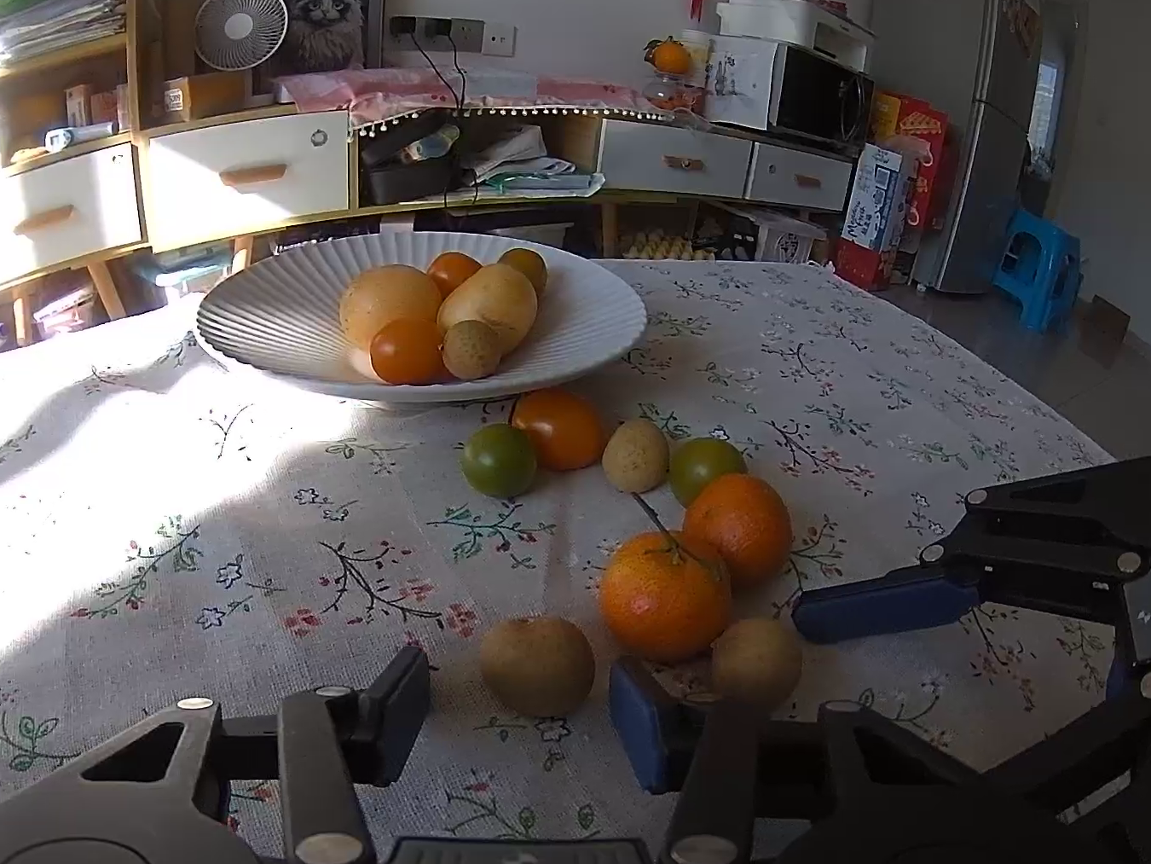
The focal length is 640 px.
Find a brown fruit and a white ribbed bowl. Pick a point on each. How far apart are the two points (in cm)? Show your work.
Brown fruit: at (536, 666), depth ≈ 14.7 cm
White ribbed bowl: at (590, 312), depth ≈ 29.4 cm
Difference across the image ≈ 13.8 cm
Depth difference = 29.4 - 14.7 = 14.7 cm
Total distance = √(difference across the image² + depth difference²) = √(13.8² + 14.7²) = 20.2 cm
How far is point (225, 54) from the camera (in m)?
0.822
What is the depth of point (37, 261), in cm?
78.6
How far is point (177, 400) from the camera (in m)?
0.249
